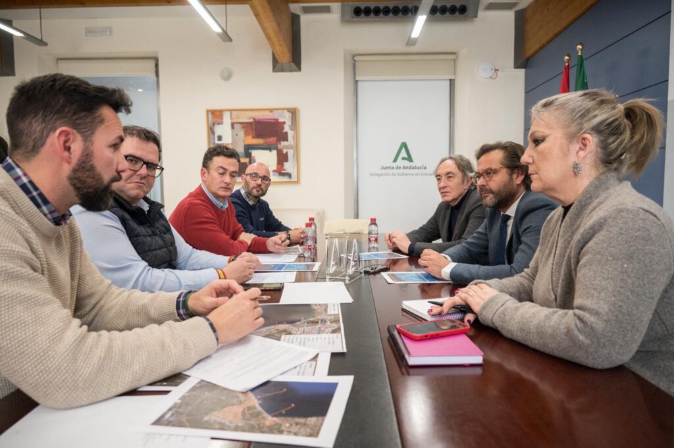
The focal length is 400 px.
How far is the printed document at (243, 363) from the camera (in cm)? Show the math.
Opposite edges: (184, 373), (317, 350)
Physical size ~ 30.2 cm
Apparent size = sqrt((317 - 184)**2 + (373 - 350)**2) = 135 px
Depth = focal length * physical size / apparent size = 400 * 30.2 / 135 = 89.5 cm
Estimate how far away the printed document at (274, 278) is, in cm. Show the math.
Opposite edges: (251, 278), (295, 277)
Physical size ~ 20.7 cm
Apparent size = sqrt((295 - 251)**2 + (278 - 277)**2) = 44 px
Depth = focal length * physical size / apparent size = 400 * 20.7 / 44 = 188.2 cm
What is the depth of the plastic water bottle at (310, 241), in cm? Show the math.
Opposite edges: (309, 220), (309, 261)
Physical size ~ 25.4 cm
Apparent size = 261 - 220 = 41 px
Depth = focal length * physical size / apparent size = 400 * 25.4 / 41 = 247.8 cm
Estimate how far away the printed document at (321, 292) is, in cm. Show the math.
Opposite edges: (279, 299), (352, 298)
Physical size ~ 27.7 cm
Apparent size = sqrt((352 - 279)**2 + (299 - 298)**2) = 73 px
Depth = focal length * physical size / apparent size = 400 * 27.7 / 73 = 151.8 cm
